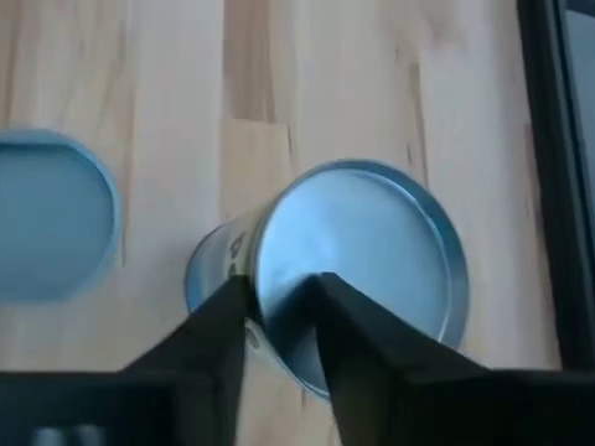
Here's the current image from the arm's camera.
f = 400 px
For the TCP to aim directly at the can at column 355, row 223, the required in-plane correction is 1.9 cm right and 1.9 cm up.
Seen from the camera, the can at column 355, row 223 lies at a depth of 10.6 cm.
